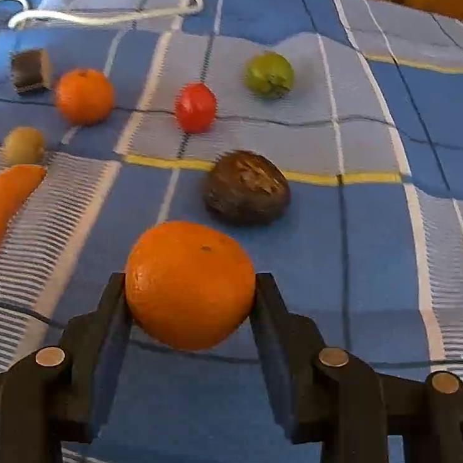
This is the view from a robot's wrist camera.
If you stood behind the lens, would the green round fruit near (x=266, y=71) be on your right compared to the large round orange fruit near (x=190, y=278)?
Yes
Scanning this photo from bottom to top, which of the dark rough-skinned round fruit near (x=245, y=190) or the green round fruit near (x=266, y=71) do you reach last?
The green round fruit
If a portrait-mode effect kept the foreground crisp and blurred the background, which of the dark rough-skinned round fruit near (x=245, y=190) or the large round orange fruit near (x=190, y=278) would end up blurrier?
The dark rough-skinned round fruit
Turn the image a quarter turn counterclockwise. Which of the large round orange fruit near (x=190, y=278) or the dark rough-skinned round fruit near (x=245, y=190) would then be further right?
The large round orange fruit
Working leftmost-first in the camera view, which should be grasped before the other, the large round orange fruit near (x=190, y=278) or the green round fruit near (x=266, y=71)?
The large round orange fruit
